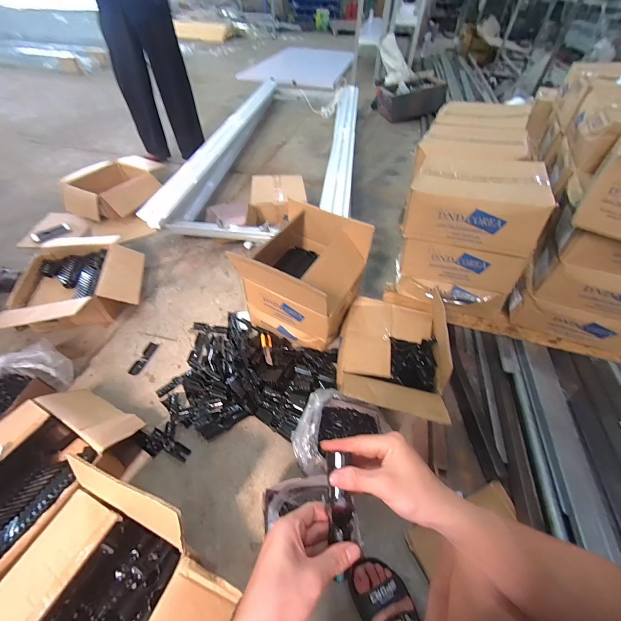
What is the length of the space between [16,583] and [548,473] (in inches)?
45.58

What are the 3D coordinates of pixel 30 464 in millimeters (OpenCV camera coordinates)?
(-675, 372, 721)

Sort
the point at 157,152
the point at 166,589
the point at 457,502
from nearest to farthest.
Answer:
the point at 457,502 → the point at 166,589 → the point at 157,152

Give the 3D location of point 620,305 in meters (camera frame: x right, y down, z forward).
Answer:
(0.788, -0.014, 0.760)

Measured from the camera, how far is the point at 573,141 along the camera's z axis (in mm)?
905

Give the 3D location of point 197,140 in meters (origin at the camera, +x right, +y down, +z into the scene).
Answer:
(-0.697, -1.045, 1.829)

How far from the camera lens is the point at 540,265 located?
0.868 m

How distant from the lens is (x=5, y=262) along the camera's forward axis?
143.1 centimetres

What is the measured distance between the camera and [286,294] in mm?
843

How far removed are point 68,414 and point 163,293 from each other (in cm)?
57.5

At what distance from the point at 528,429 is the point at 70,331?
1514 mm

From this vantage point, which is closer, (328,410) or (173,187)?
(328,410)

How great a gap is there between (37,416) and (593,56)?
280.5 cm

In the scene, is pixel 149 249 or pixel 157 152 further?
pixel 157 152

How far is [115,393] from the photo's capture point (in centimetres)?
93.2

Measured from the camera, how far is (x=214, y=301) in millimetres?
1198

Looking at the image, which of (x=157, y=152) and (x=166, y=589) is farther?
(x=157, y=152)

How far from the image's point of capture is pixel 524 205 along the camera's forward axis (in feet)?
2.220

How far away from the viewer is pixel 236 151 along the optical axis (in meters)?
1.938

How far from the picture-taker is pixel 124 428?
2.553ft

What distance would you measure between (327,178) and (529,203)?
3.365ft

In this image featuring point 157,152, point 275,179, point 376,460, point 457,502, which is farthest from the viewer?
point 157,152

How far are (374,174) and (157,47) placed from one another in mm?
1406
